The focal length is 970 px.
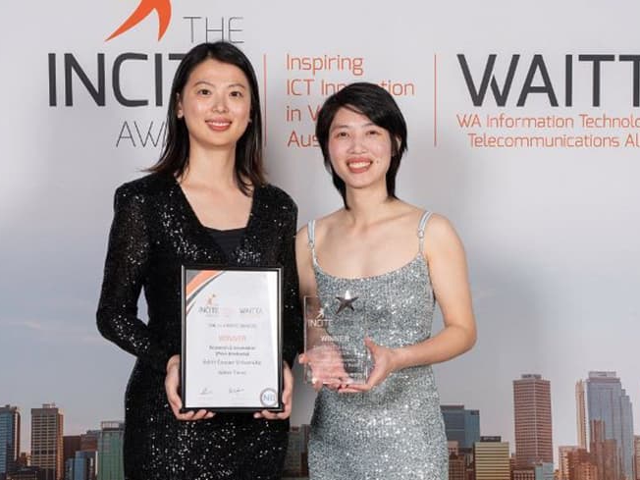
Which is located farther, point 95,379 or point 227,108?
point 95,379

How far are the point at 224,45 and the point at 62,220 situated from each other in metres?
1.14

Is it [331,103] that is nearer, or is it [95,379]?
[331,103]

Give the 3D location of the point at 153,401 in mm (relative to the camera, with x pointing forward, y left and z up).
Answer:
(1880, 324, -315)

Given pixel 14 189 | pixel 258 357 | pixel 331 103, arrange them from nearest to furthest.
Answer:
pixel 258 357
pixel 331 103
pixel 14 189

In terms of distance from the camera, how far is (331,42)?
298 cm

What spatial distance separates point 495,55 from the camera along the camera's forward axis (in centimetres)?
302

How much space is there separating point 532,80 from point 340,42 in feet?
2.00

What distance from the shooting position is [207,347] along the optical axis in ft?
5.68

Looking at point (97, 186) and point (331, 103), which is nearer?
point (331, 103)

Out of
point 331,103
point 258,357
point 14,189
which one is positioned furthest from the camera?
point 14,189

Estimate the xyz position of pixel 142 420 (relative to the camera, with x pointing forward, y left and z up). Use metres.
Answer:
(1.89, 0.35, -0.35)

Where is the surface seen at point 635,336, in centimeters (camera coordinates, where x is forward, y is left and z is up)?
(306, -98, -30)

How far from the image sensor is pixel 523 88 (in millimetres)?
3043

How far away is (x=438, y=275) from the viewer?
6.63 feet

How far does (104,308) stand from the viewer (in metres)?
1.91

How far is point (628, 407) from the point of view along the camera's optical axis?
3.06 meters

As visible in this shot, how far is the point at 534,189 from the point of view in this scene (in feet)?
10.00

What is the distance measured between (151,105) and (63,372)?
862 mm

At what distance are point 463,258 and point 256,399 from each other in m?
0.57

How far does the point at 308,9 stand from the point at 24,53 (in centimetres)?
88

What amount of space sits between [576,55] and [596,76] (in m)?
0.09

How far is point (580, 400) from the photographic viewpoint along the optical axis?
3053 mm
